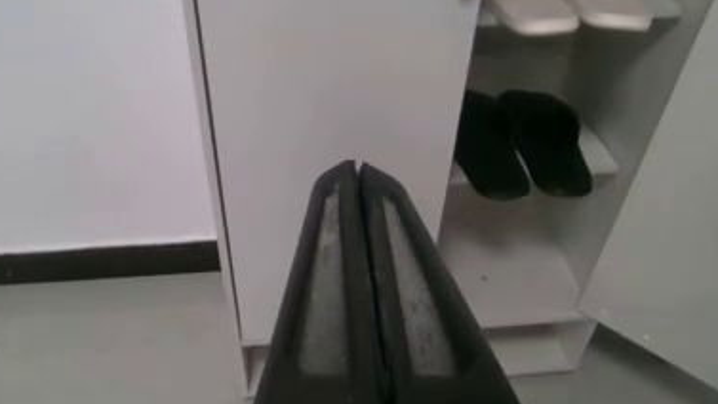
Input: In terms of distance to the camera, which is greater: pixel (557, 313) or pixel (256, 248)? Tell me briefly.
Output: pixel (557, 313)
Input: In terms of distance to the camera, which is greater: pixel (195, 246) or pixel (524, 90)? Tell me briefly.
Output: pixel (195, 246)
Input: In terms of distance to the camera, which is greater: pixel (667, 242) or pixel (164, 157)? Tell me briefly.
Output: pixel (164, 157)
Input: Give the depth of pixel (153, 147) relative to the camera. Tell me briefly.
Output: Estimated at 34.6 inches.
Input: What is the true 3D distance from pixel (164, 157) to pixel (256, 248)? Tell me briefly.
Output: ~12.0 inches
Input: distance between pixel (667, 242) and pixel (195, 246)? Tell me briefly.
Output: Approximately 26.3 inches.
